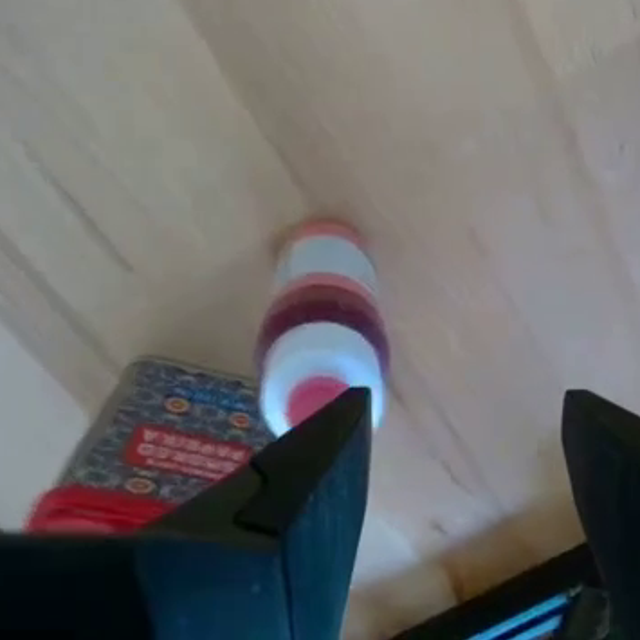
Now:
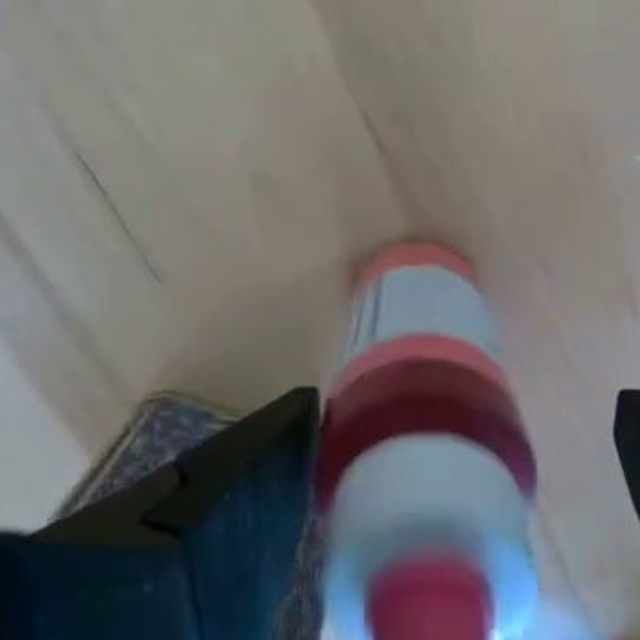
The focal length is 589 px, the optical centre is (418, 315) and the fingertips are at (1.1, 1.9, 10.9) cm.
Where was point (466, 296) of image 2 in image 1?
[349, 251]
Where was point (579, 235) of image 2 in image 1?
[432, 201]
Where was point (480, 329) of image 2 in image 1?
[364, 273]
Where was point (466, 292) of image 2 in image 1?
[349, 249]
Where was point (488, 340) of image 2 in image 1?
[369, 281]
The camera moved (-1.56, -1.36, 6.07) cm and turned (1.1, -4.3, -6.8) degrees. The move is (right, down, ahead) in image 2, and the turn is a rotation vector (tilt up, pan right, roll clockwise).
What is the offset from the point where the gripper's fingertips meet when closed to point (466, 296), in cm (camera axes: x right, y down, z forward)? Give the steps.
Match in image 1: (349, 251)
Lens distortion: small
Without the rotation = (349, 251) rotated by (-1.1, 4.3, 6.8) degrees = (401, 258)
Shift in x = 401 - 466 = -65 px
Pixels from centre = 401 - 418 = -17 px
Depth = (focal length * move right - pixels from centre * move ahead) / shift = (589 * (-1.56) - (-17) * 6.07) / (-65) = (-918.84 - (-103.19)) / (-65) = -815.65 / (-65) = 12.5 cm
Right of the camera = (x - centre x) * depth / focal length = (466 - 418) * 12.5 / 589 = 1.0 cm
Down from the camera = (y - centre y) * depth / focal length = (296 - 315) * 12.5 / 589 = -0.4 cm
Offset = (right, down, depth) - fingertips = (1.0, -0.4, 12.5) - (1.1, 1.9, 10.9) = (-0.1, -2.3, 1.6) cm
Is that point where the fingertips would close? no
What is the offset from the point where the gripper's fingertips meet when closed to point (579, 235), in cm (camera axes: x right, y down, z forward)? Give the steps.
Match in image 1: (432, 201)
Lens distortion: small
Without the rotation = (432, 201) rotated by (-1.1, 4.3, 6.8) degrees = (489, 217)
Shift in x = 489 - 579 = -90 px
Pixels from centre = 489 - 418 = 71 px
Depth = (focal length * move right - pixels from centre * move ahead) / shift = (589 * (-1.56) - 71 * 6.07) / (-90) = (-918.84 - 430.97) / (-90) = -1349.81 / (-90) = 15.0 cm
Right of the camera = (x - centre x) * depth / focal length = (579 - 418) * 15.0 / 589 = 4.1 cm
Down from the camera = (y - centre y) * depth / focal length = (235 - 315) * 15.0 / 589 = -2.0 cm
Offset = (right, down, depth) - fingertips = (4.1, -2.0, 15.0) - (1.1, 1.9, 10.9) = (3.0, -3.9, 4.1) cm
Is that point where the fingertips would close? no
